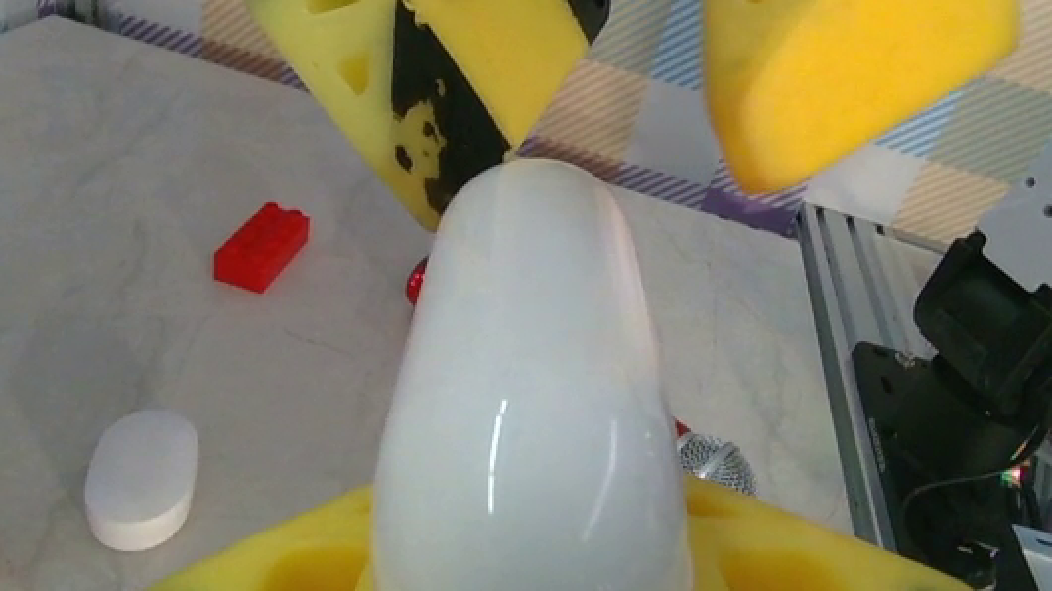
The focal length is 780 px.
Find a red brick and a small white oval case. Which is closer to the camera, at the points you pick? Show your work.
Red brick: pixel (261, 244), depth: about 47.0 cm
Small white oval case: pixel (139, 478), depth: about 31.6 cm
Depths: 31.6 < 47.0
Closer to the camera: small white oval case
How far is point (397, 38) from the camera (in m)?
0.083
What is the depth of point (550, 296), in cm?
6.6
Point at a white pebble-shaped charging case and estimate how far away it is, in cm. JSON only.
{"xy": [532, 437], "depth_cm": 5.3}
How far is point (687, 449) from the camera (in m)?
0.375
